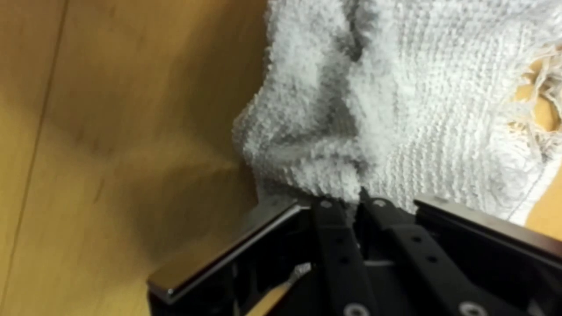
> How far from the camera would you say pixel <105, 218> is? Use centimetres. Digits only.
17.6
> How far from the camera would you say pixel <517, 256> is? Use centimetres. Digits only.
9.5
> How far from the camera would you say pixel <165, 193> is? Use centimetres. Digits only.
18.2
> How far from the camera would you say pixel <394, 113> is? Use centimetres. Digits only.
13.4
